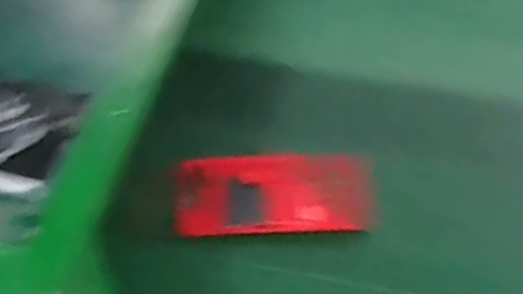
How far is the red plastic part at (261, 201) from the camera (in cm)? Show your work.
Edge pixels: (174, 198), (373, 192)
True span ≈ 13.8 cm
Apparent span = √((373 − 174)² + (198 − 192)²) = 199 px
Focal length ≈ 680 px
Depth = focal length × true span / apparent span = 680 × 13.8 / 199 = 47.2 cm
